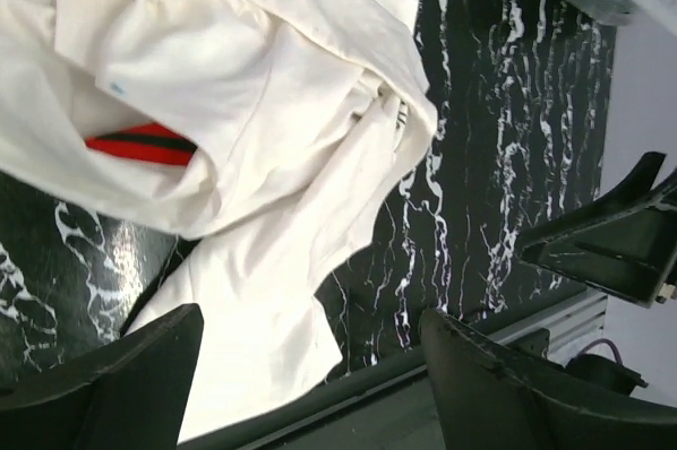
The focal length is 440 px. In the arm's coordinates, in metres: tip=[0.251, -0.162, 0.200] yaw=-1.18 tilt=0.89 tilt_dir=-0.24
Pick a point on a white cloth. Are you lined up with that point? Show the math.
White cloth: pixel (296, 83)
Going straight down, the gripper lands at: (147, 243)
Error right in the image ≈ 0.084 m
Error up in the image ≈ 0.107 m
Image right, in the arm's axes = (cos(yaw), sin(yaw)) = (cos(-1.18), sin(-1.18)) = (0.381, -0.925)
Image up, in the arm's axes = (-sin(yaw), cos(yaw)) = (0.925, 0.381)
Move = error right × image right + error up × image up = 0.084 × (0.381, -0.925) + 0.107 × (0.925, 0.381) = (0.131, -0.037) m
New position = tip + move = (0.251, -0.162) + (0.131, -0.037) = (0.382, -0.199) m
Distance to move = √(0.131² + (-0.037)²) = 0.136 m
Lined up (within 0.02 m)? 0.136 ≥ 0.02, so no
